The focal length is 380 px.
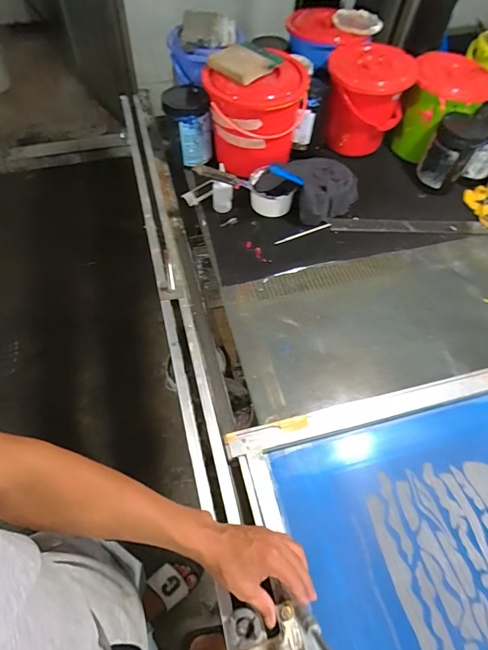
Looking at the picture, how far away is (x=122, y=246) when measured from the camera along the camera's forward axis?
185.4 cm

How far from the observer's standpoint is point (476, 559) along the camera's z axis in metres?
0.542

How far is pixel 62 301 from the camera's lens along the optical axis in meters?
1.750

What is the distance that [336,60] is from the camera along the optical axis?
0.865 m

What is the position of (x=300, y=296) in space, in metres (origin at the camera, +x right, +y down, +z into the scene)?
(0.117, -0.060, 0.778)

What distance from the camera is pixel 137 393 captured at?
1479 mm

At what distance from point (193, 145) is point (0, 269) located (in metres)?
1.265

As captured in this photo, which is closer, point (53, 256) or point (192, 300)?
point (192, 300)

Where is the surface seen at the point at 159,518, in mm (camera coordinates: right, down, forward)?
(-100, 229, 444)

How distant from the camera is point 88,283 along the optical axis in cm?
179.1

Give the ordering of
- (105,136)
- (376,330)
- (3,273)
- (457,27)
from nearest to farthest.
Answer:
(376,330) → (457,27) → (3,273) → (105,136)

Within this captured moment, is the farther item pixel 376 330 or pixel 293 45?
pixel 293 45

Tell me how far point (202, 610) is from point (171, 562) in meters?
0.160

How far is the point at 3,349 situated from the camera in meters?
1.476

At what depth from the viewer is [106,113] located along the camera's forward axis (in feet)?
7.198

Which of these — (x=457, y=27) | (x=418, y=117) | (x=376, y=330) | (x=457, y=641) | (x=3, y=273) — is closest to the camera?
(x=457, y=641)

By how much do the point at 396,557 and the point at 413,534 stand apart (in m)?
0.043

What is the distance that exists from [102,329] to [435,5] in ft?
4.975

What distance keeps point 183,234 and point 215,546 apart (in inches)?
24.33

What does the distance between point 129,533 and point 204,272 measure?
1.166m

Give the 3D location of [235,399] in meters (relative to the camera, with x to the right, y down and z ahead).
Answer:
(-0.024, 0.218, 1.094)

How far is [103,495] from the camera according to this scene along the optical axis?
1.385 ft

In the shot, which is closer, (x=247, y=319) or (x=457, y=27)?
(x=247, y=319)
